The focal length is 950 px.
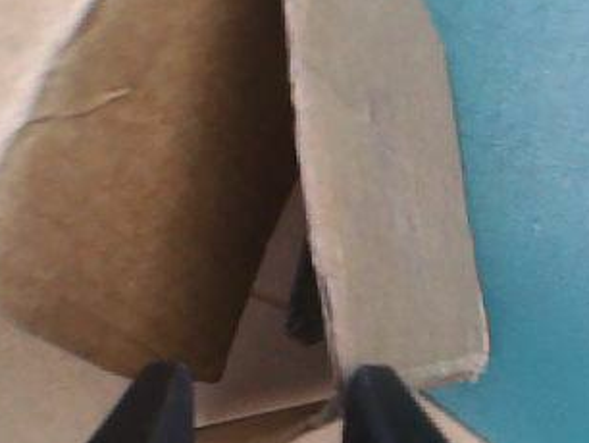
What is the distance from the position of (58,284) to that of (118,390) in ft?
0.670

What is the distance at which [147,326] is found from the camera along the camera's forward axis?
0.557 ft

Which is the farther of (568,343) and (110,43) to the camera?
(568,343)

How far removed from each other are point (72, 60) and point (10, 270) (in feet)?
0.095

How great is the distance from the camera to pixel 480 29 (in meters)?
0.307

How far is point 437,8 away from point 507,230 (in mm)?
75

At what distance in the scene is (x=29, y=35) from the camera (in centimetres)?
12.5

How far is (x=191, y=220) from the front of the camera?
17.8 centimetres

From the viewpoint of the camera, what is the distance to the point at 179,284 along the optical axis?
181 mm

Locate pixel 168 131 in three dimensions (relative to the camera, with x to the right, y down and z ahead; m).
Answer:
(-0.021, -0.015, 0.157)

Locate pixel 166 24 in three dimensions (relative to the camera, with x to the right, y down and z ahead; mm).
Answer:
(-20, -31, 146)

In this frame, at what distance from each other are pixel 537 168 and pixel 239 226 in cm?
12.9

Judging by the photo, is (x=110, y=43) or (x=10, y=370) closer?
(x=110, y=43)

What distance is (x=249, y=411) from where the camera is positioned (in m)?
0.309

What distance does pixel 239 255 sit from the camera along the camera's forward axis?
8.54 inches

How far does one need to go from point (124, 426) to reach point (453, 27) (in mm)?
236

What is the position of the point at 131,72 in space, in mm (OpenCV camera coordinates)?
(-24, -22, 140)

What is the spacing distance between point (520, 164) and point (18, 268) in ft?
0.685

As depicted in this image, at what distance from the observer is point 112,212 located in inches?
5.75

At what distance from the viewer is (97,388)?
1.094ft
